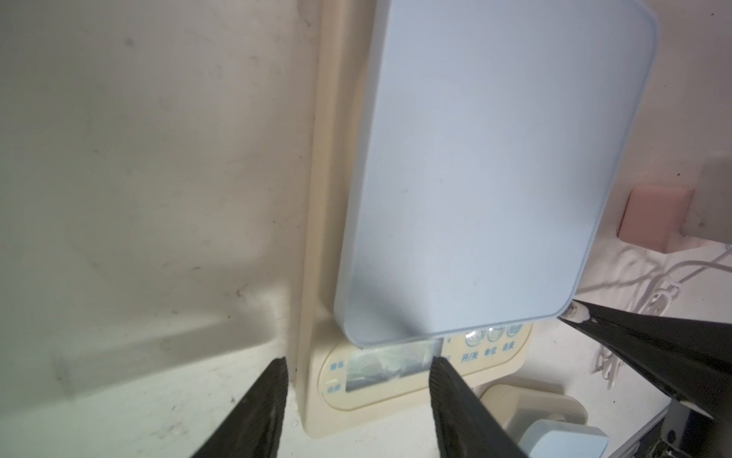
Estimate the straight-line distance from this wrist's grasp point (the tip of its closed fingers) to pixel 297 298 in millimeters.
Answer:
36

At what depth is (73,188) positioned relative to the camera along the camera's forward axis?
6.9 cm

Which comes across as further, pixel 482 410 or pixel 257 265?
pixel 257 265

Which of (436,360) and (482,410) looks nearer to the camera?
(482,410)

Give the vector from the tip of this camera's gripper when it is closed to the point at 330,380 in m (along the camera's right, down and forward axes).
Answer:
(-0.012, 0.006, 0.006)

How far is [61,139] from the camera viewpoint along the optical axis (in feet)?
0.217

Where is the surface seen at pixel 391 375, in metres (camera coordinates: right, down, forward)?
(0.013, 0.062, 0.113)

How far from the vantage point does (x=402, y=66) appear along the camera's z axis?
0.068 m

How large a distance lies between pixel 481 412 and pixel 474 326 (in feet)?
0.145

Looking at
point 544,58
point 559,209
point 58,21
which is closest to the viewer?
point 58,21

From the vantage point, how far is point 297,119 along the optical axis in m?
0.086

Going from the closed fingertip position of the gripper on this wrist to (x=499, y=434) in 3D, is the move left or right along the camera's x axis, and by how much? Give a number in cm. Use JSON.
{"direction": "right", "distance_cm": 3.3}

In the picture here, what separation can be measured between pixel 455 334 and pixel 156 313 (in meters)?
0.111

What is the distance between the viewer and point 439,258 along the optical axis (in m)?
0.090

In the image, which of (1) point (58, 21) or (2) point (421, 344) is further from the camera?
(2) point (421, 344)

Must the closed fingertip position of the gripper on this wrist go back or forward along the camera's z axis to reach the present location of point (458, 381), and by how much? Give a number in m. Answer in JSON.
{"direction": "back", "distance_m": 0.017}

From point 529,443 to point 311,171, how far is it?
7.68 inches

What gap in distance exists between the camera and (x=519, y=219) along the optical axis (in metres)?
0.099

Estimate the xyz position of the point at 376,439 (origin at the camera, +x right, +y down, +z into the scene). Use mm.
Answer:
(9, 115, 147)

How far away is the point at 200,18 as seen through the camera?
0.070 m

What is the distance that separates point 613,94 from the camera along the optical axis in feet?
0.321

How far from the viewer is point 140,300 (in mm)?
83

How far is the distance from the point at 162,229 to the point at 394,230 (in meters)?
0.072

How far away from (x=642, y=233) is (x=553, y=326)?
92 millimetres

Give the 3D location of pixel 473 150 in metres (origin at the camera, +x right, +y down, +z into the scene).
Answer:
(0.036, -0.023, 0.083)

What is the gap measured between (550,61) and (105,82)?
13.0 cm

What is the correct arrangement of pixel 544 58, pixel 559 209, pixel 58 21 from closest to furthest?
pixel 58 21 < pixel 544 58 < pixel 559 209
